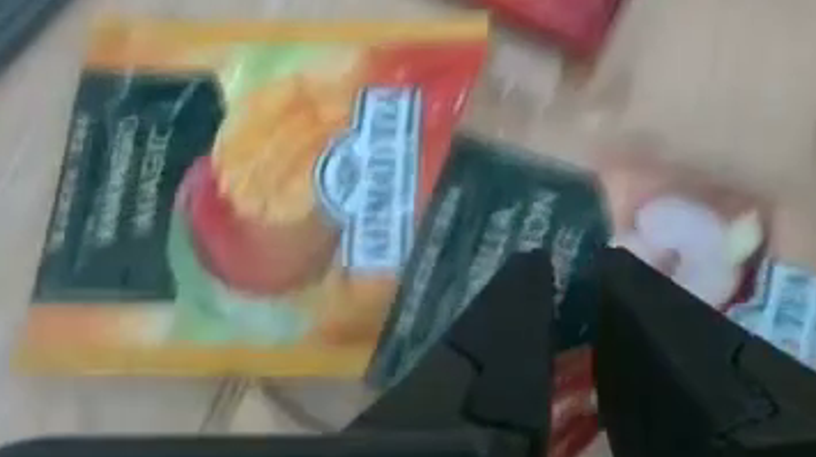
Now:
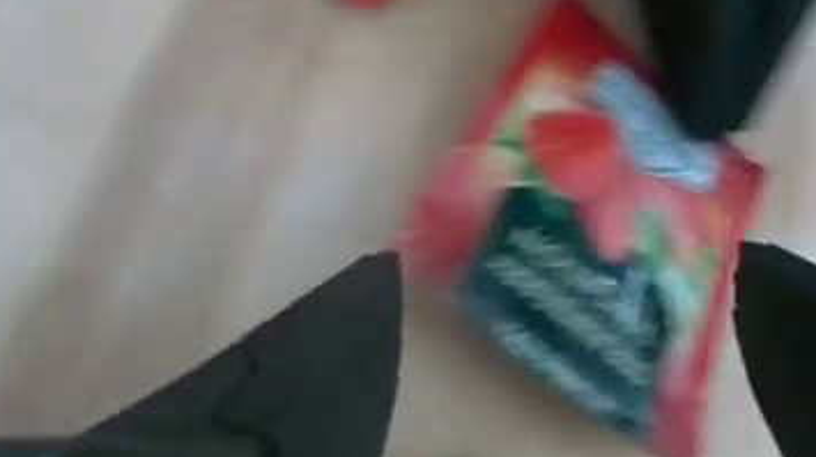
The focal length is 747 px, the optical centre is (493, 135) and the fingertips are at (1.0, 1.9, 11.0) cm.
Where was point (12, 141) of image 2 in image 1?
[774, 13]
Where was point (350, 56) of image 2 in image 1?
out of view
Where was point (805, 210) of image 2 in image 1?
out of view
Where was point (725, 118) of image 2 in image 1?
out of view
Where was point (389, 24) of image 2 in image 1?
out of view
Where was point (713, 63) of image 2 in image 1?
out of view
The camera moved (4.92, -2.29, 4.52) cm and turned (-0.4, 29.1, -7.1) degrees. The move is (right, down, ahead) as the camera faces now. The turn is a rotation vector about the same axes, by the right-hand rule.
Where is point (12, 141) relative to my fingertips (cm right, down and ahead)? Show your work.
Same point in image 1: (774, 13)
Lens distortion: small
Without the rotation = (774, 13) rotated by (0.4, -29.1, 7.1) degrees = (395, 25)
Shift in x = 395 - 12 = 383 px
Pixels from centre = 395 - 493 = -98 px
Depth = (focal length * move right - pixels from centre * move ahead) / shift = (747 * 4.92 - (-98) * 4.52) / 383 = (3675.24 - (-442.96)) / 383 = 4118.2 / 383 = 10.8 cm
Right of the camera = (x - centre x) * depth / focal length = (12 - 493) * 10.8 / 747 = -7.0 cm
Down from the camera = (y - centre y) * depth / focal length = (141 - 135) * 10.8 / 747 = 0.1 cm
From the fingertips = (right, down, depth) - fingertips = (-7.0, 0.1, 10.8) - (1.0, 1.9, 11.0) = (-8.0, -1.8, -0.2) cm
If I closed now, would that point be between the fingertips? no
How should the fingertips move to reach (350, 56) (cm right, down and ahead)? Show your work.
Same point in image 1: out of view, so can't triangulate
Depth: about 13.4 cm
Right of the camera = (x - centre x) * depth / focal length = (350 - 493) * 13.4 / 747 = -2.6 cm
Down from the camera = (y - centre y) * depth / focal length = (56 - 135) * 13.4 / 747 = -1.4 cm
From the fingertips = (right, down, depth) - fingertips = (-2.6, -1.4, 13.4) - (1.0, 1.9, 11.0) = (-3.6, -3.3, 2.4) cm
If I closed now, would that point be between the fingertips? no
